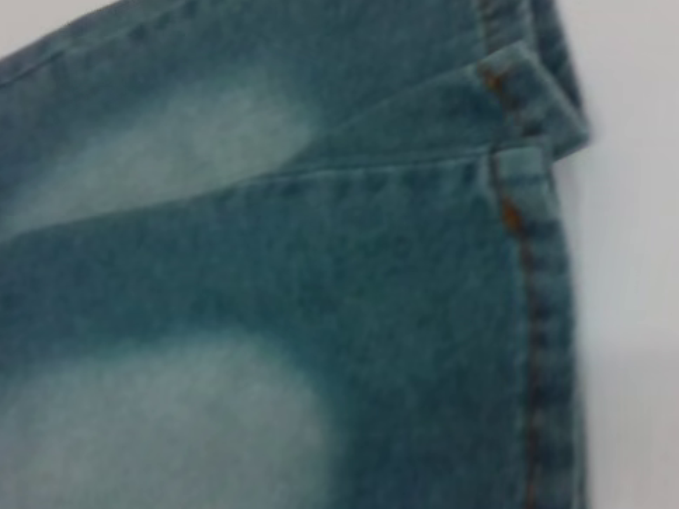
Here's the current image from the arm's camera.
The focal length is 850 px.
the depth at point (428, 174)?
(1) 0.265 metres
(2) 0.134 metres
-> (1)
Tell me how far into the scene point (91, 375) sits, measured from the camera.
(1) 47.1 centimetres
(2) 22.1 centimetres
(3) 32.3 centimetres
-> (3)
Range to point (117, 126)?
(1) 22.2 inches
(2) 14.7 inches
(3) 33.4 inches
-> (2)
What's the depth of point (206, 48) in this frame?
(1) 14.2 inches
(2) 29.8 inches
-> (1)
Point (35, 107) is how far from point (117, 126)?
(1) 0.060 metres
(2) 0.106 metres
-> (1)
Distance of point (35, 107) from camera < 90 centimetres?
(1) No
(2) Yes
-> (2)
